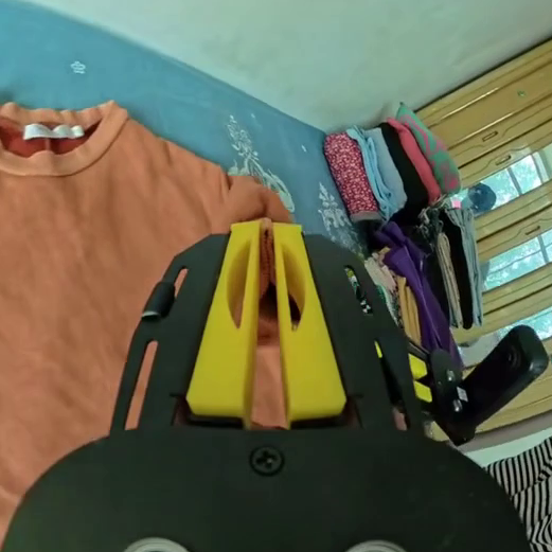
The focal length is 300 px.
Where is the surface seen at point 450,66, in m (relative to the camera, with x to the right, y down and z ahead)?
(0.814, -0.917, 0.994)

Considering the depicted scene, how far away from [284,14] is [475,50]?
1.027 meters

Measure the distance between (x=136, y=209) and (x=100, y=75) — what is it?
0.240 m

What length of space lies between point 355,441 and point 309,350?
28 millimetres

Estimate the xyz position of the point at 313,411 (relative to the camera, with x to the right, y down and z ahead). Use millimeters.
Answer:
(9, 32, 67)

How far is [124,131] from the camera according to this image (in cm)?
33.8

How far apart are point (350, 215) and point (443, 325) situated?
1.674ft

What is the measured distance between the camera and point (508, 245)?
1264 millimetres

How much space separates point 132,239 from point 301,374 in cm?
32.6

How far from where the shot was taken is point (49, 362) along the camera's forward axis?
8.62 inches

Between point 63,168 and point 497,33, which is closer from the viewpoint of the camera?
point 63,168

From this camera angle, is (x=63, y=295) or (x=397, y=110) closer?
(x=63, y=295)

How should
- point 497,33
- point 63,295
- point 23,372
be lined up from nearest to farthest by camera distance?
point 23,372
point 63,295
point 497,33

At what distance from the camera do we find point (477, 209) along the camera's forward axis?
1.315 meters

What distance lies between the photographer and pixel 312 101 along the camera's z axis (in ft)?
3.146

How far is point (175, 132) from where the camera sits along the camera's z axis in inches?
18.02

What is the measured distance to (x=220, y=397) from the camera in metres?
0.067

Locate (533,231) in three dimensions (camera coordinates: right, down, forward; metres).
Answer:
(1.318, -0.178, 1.176)

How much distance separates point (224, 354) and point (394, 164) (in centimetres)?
115.9

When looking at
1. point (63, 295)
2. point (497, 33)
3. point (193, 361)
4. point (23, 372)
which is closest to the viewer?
point (193, 361)

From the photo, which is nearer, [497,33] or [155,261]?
[155,261]

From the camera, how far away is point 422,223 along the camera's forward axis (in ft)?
3.536

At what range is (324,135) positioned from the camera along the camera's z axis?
1241 millimetres
